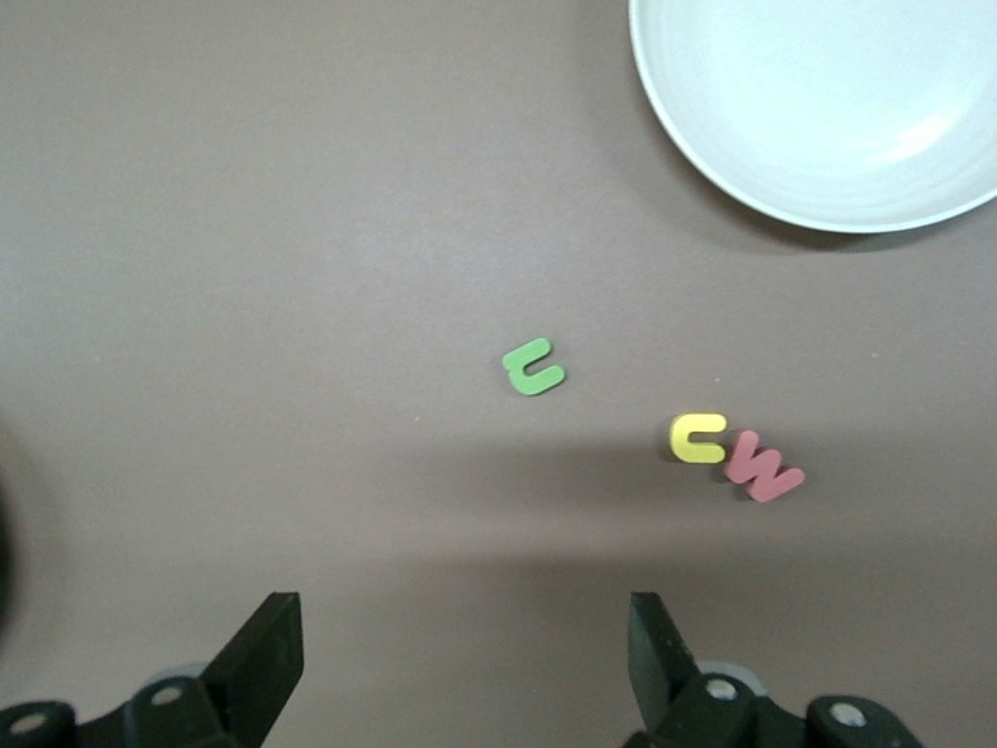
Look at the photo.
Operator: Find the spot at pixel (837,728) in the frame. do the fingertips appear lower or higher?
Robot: higher
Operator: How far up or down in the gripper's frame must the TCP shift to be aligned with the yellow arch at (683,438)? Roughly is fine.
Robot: 1 in up
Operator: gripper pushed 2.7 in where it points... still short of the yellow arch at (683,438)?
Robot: yes
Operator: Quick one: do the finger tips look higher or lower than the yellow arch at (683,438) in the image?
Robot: lower
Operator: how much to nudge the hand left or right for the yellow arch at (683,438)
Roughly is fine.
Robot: 4 in right
